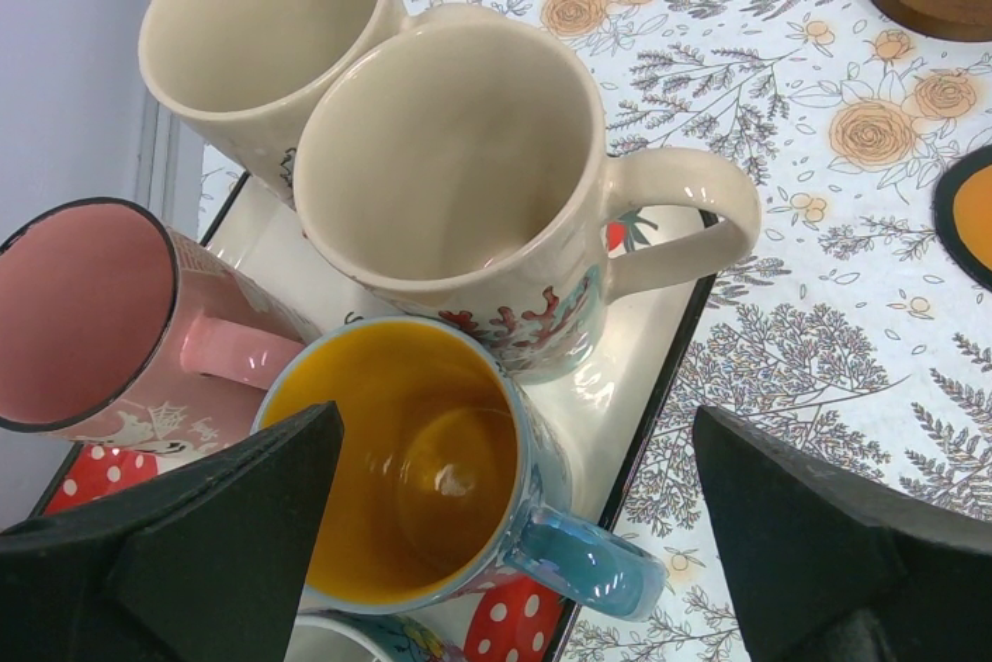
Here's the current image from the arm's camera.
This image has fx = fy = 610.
How far sideways must you move the gripper to be aligned with the tray located at (600,404)? Say it as you would aloud. -> Four centimetres right.
Lateral shift needed to align the end effector with the blue mug located at (447,519)? Say it as you would aloud. -> Three centimetres left.
From the jaws, how far left or right is the pink cup located at (124,345)? Say it as you would aloud. -> Sixteen centimetres left.
Still short of the blue mug located at (447,519) after the jaws advance 2 centimetres straight ahead? -> Yep.
Forward gap along the approach axis between gripper tips and the tray located at (600,404)? Say it as you would aloud. -> Eight centimetres.
Which way should I jog the tool to line it up with the cream mug located at (464,189), left or right? -> Left.
how far do I still have to push forward to be even with the pink cup located at (124,345)
Say it as you would aloud. -> Eight centimetres.
